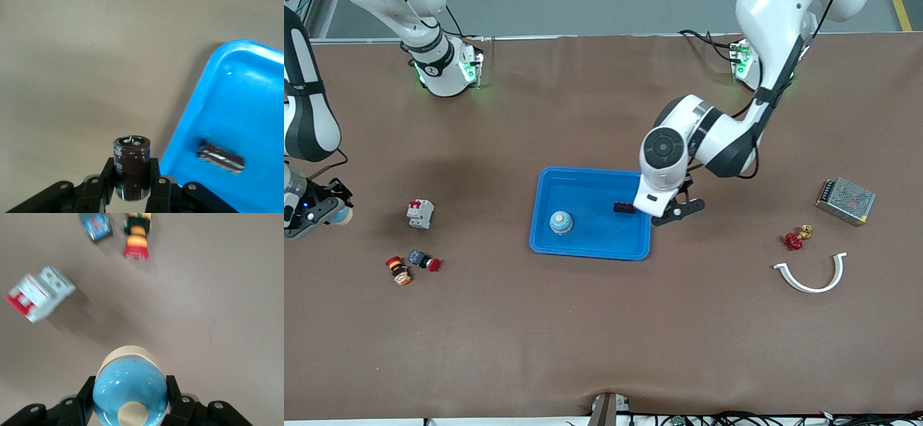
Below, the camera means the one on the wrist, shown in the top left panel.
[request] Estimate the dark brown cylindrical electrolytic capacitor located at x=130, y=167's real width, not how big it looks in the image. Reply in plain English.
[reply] The dark brown cylindrical electrolytic capacitor located at x=130, y=167: about 2.8 cm.
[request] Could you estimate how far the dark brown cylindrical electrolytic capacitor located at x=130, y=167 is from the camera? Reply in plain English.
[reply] It's about 13.0 cm away.
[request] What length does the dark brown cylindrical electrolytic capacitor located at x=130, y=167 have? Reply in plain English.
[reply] I'd put the dark brown cylindrical electrolytic capacitor located at x=130, y=167 at 5.2 cm.
